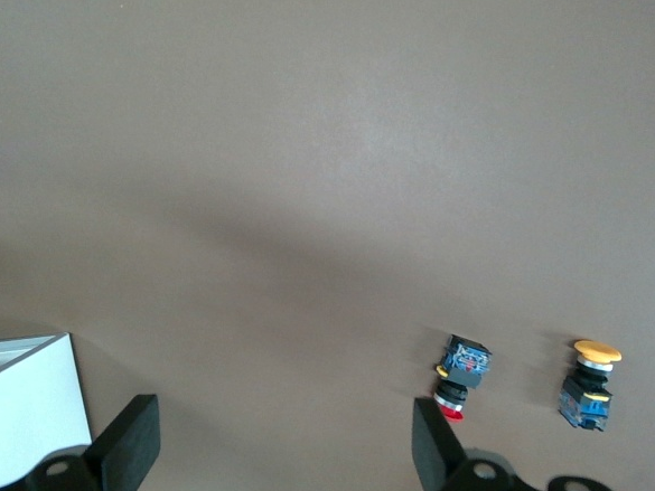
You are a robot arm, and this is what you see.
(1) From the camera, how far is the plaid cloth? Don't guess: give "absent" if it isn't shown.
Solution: absent
